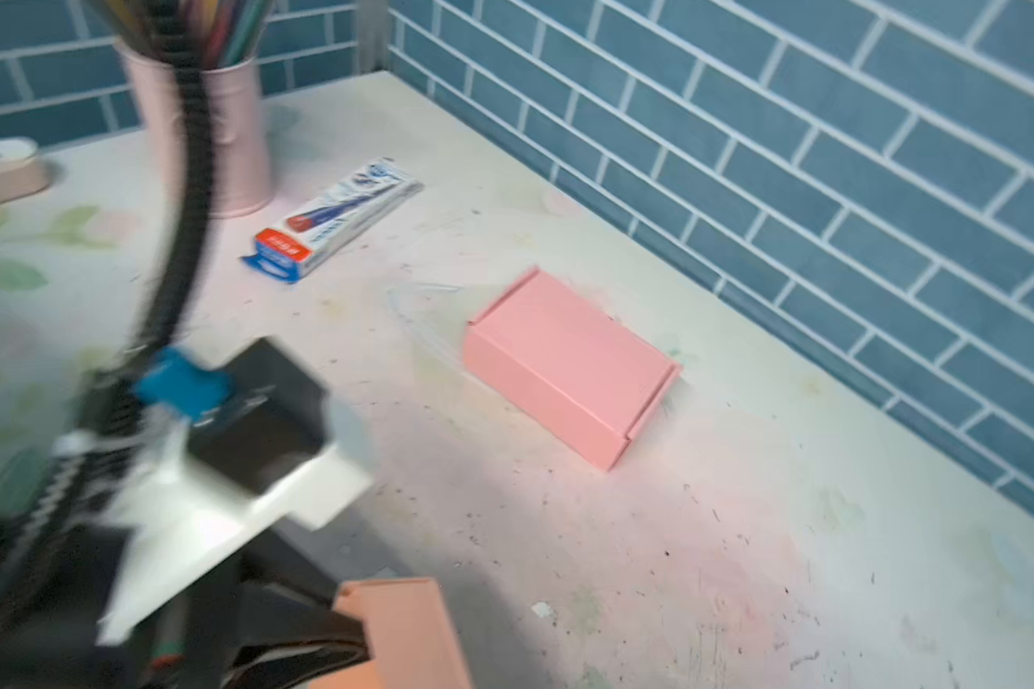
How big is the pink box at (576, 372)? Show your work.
Real size: about 15.0 cm
Opposite edges: (487, 309), (645, 421)
Apparent size = sqrt((645 - 487)^2 + (421 - 309)^2) = 194 px
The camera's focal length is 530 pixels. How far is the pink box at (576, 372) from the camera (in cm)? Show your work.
Depth = focal length * real size / apparent size = 530 * 15.0 / 194 = 41.0 cm
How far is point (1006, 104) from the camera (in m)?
0.41
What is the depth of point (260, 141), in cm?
46.6
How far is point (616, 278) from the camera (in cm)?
57.1
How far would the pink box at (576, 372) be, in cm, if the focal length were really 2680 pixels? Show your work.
Depth = focal length * real size / apparent size = 2680 * 15.0 / 194 = 207.2 cm
